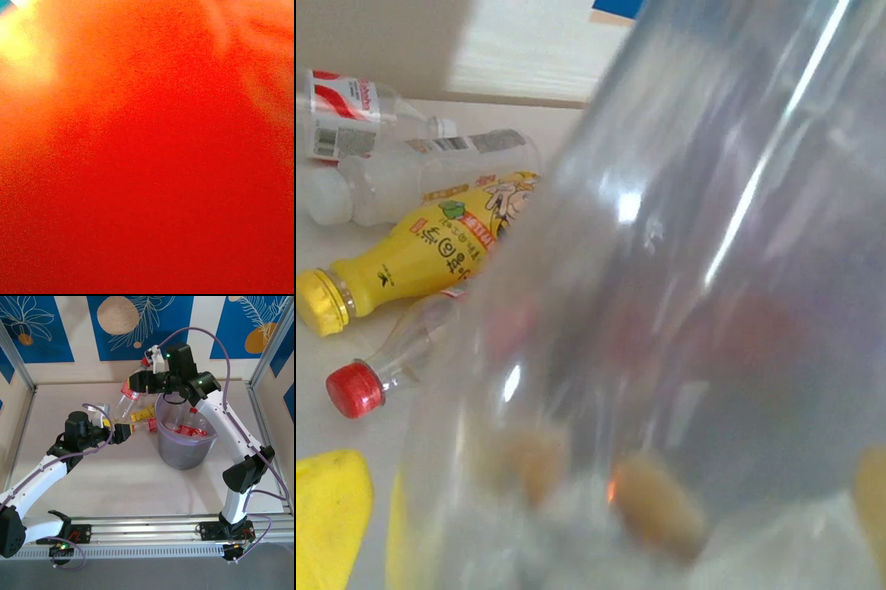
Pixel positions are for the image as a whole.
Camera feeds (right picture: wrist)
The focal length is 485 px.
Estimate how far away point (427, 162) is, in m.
0.376
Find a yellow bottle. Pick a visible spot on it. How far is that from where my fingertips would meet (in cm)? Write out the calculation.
Where the fingertips would meet: at (612, 474), depth ~ 9.4 cm
Yellow bottle: at (431, 246), depth ~ 33.7 cm
Ahead = object depth - fingertip depth = 33.7 - 9.4 = 24.3 cm
Right of the fingertips ~ -12.2 cm
Down from the fingertips ~ -6.8 cm
Total distance = sqrt(ahead**2 + right**2 + down**2) = sqrt(24.3**2 + (-12.2)**2 + (-6.8)**2) = 28.0 cm
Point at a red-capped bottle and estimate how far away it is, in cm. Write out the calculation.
Location: (355, 389)
Opposite edges: (338, 408), (458, 307)
Span in the image = sqrt((458 - 338)**2 + (408 - 307)**2) = 157 px
True span ~ 9.1 cm
Distance from the camera = focal length * true span / span in the image = 485 * 9.1 / 157 = 28.1 cm
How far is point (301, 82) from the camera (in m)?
0.372
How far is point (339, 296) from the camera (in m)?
0.302
